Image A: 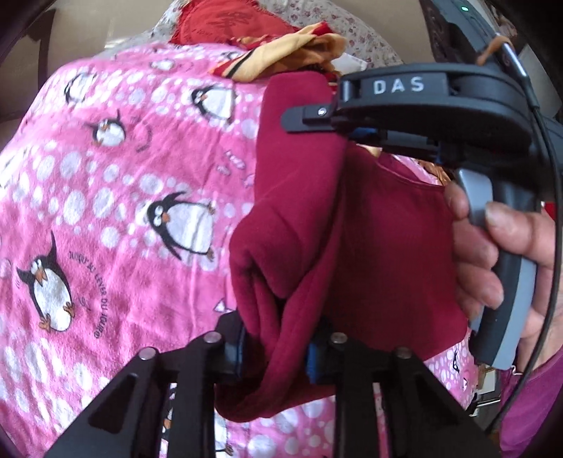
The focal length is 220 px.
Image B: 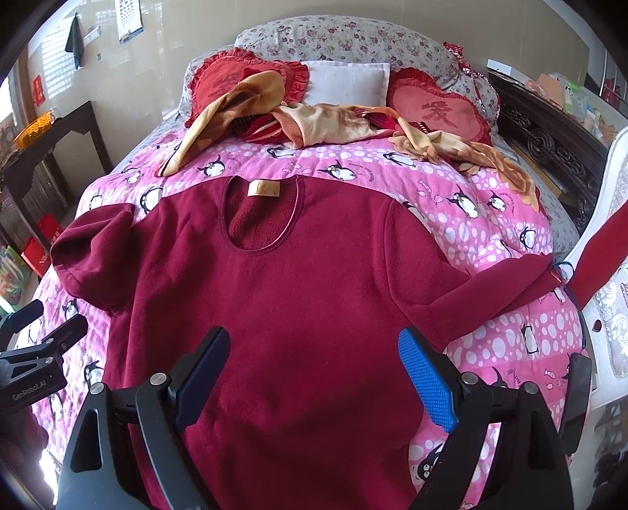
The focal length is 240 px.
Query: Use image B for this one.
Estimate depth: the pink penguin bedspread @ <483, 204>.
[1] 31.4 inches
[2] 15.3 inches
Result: [2]
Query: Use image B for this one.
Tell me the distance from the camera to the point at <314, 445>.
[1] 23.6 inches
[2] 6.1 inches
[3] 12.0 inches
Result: [2]
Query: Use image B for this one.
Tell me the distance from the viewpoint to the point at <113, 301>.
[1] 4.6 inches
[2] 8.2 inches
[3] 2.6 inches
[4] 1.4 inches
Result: [2]
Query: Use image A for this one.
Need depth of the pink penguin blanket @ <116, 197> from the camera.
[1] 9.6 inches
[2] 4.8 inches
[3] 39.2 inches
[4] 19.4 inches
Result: [2]
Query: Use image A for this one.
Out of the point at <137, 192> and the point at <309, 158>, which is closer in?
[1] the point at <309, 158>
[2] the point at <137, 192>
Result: [1]
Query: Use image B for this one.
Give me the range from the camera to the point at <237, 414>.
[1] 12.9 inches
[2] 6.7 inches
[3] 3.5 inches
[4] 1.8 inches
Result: [2]
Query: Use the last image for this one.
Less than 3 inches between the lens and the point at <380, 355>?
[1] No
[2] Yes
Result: [1]
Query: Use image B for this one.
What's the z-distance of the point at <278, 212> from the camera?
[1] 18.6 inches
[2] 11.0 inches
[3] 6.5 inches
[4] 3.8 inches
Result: [2]
